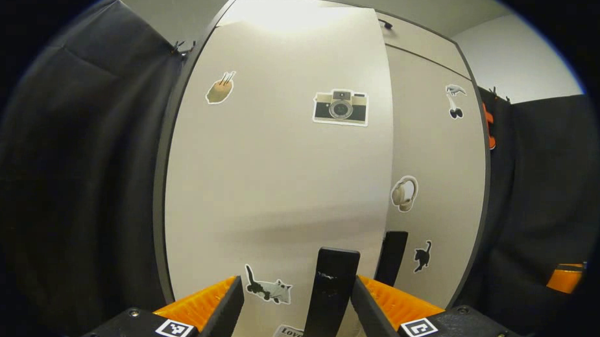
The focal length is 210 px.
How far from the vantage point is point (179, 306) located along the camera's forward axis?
0.07 meters

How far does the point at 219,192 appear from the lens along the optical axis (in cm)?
16.1

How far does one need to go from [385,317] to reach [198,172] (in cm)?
18.2

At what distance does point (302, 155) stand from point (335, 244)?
8.0 centimetres

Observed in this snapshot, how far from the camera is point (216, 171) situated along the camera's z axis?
0.539 feet

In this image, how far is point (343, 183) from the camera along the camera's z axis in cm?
15.1

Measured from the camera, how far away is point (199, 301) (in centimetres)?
8.6

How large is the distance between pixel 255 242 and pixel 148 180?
1.688 ft

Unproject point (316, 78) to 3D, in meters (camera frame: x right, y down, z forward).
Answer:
(0.014, -0.091, 0.167)

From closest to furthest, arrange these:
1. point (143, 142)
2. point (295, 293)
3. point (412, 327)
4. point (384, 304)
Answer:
point (412, 327), point (384, 304), point (295, 293), point (143, 142)

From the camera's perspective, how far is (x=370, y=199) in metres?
0.15

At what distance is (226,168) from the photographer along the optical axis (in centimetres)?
16.3

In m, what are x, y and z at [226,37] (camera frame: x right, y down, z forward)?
(-0.084, -0.179, 0.189)

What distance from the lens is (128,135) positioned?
43.3 cm

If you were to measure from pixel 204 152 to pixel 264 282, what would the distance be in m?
0.14

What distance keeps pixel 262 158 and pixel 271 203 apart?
40 millimetres

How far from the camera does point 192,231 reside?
0.16 m

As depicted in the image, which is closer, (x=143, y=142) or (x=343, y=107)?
(x=343, y=107)

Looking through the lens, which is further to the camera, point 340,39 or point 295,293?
point 340,39

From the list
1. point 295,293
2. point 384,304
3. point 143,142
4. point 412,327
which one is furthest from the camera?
point 143,142

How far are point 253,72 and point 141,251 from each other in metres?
0.61

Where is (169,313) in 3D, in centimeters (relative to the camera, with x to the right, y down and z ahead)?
(-6.8, 8.3, 6.5)

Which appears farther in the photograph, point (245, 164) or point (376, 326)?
point (245, 164)
